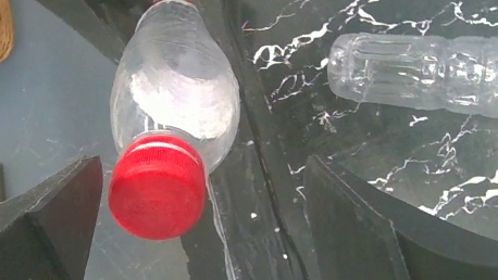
If the camera image were flipped horizontally, on which side of the bottle at pixel (487, 76) would the cap at pixel (158, 192) appear, left or right?

Right

If x increases rightward in the image, is the image x of the cap at pixel (158, 192) minus the image x of the bottle at pixel (487, 76) negative or positive?

Negative

If a lamp at the camera lit two equally pale objects, which would get more light, the cap at pixel (158, 192) or the bottle at pixel (487, 76)?

The cap

